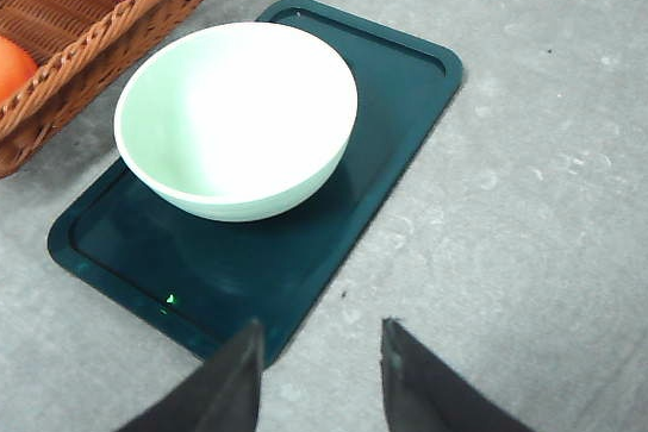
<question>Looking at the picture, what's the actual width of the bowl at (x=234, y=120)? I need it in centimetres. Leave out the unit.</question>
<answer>13.0</answer>
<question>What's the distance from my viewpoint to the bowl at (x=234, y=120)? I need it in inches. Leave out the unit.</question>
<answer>13.8</answer>
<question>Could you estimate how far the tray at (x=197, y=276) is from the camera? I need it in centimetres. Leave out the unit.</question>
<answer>31.0</answer>
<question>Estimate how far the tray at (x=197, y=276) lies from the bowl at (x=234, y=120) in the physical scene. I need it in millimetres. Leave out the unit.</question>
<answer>106</answer>
